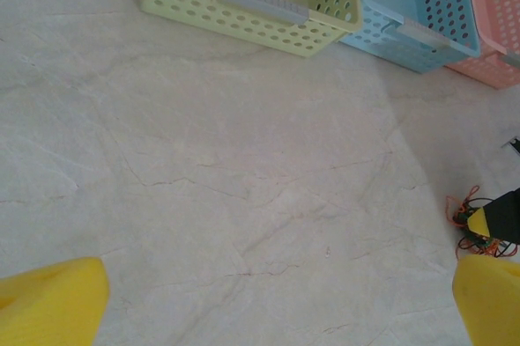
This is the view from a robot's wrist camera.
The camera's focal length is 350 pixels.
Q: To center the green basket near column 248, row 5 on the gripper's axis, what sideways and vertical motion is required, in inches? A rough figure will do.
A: It's 1 inch to the left and 2 inches up in the gripper's frame.
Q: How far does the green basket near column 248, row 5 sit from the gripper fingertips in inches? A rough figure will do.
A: Around 10 inches to the green basket.
